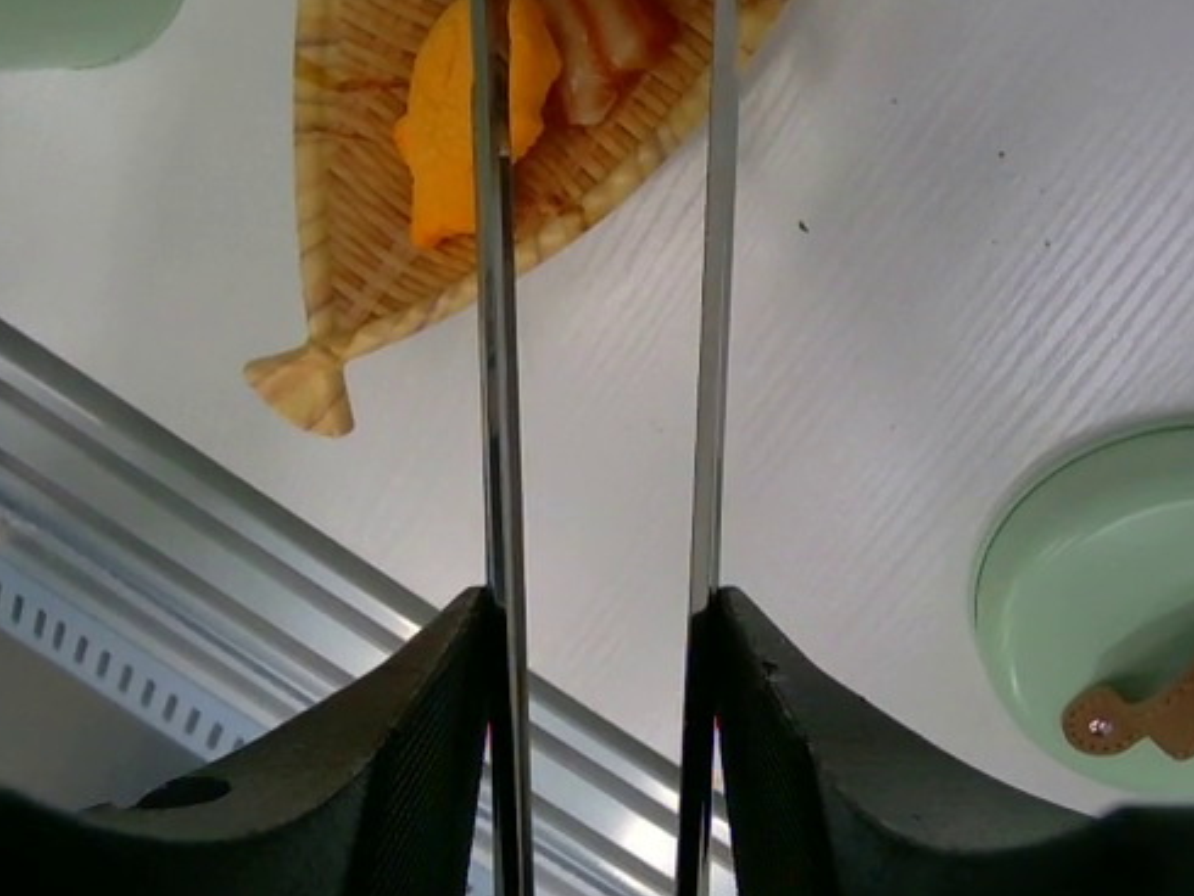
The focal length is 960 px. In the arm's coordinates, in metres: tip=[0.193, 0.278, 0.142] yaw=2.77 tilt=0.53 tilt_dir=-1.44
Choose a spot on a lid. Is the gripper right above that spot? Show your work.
Lid: pixel (1146, 578)
Going straight down, the gripper lands at: (730, 359)
Offset right in the picture ≈ 0.110 m
Offset up in the picture ≈ -0.040 m
Picture right, in the arm's axes = (cos(yaw), sin(yaw)) = (cos(2.77), sin(2.77)) = (-0.932, 0.363)
Picture up, in the arm's axes = (-sin(yaw), cos(yaw)) = (-0.363, -0.932)
Move = offset right × picture right + offset up × picture up = 0.110 × (-0.932, 0.363) + (-0.040) × (-0.363, -0.932) = (-0.088, 0.077) m
New position = tip + move = (0.193, 0.278) + (-0.088, 0.077) = (0.105, 0.355) m
Distance to move = √((-0.088)² + 0.077²) = 0.117 m
Lined up (within 0.02 m)? 0.117 ≥ 0.02, so no
